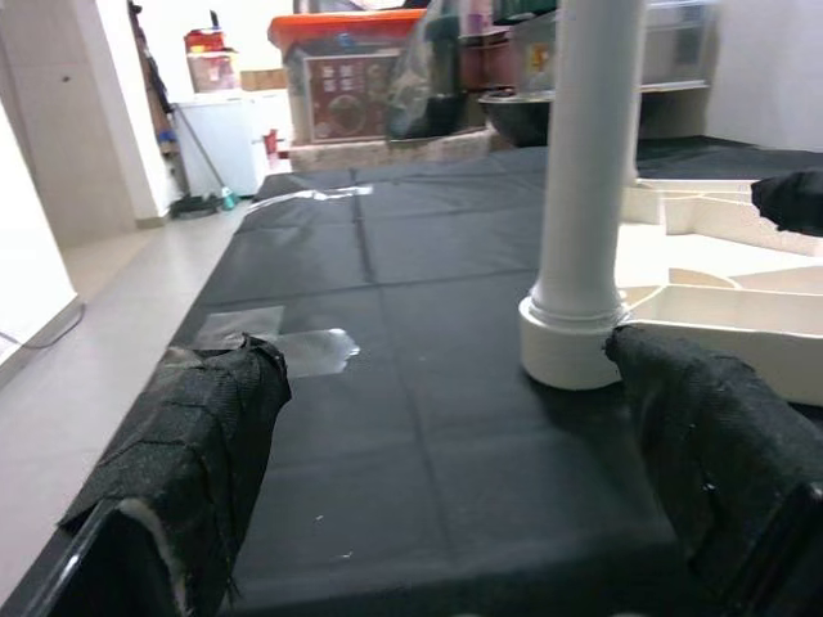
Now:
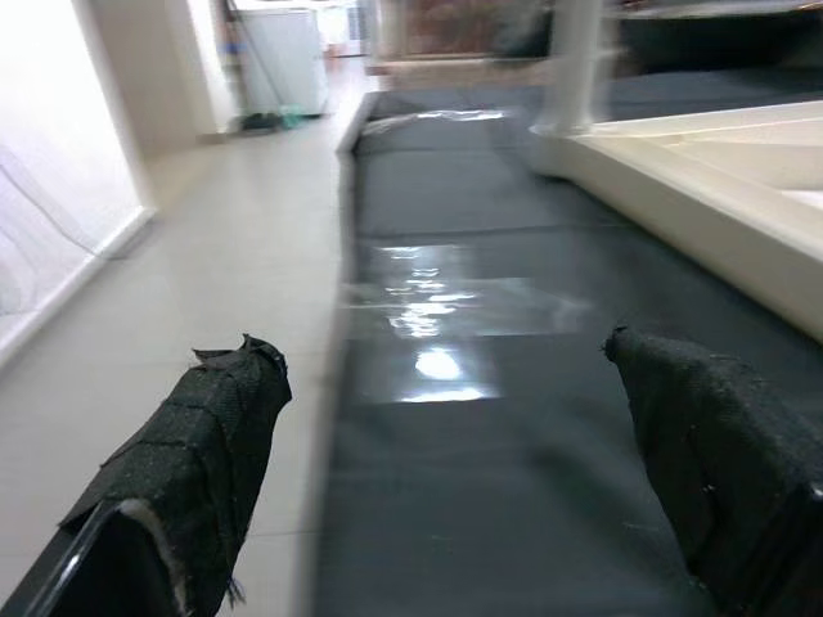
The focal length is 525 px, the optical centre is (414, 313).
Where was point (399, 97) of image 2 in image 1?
[291, 178]
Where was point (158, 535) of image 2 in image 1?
on the gripper
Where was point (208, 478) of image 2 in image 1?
on the gripper
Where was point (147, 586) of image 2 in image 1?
on the gripper
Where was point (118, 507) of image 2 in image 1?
on the gripper
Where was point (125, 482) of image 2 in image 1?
on the gripper
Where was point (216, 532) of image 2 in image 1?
on the gripper
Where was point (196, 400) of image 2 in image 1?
on the gripper
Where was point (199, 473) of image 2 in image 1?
on the gripper
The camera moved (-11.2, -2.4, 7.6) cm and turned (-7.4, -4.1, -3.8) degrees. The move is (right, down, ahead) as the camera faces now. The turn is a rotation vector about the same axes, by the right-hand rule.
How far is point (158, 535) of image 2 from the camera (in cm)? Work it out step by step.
Match in image 1: it moves with the camera, so can't triangulate
Depth by eye ~ 6.1 cm
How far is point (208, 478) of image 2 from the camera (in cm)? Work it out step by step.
Match in image 1: it moves with the camera, so can't triangulate
Depth by eye ~ 7.0 cm
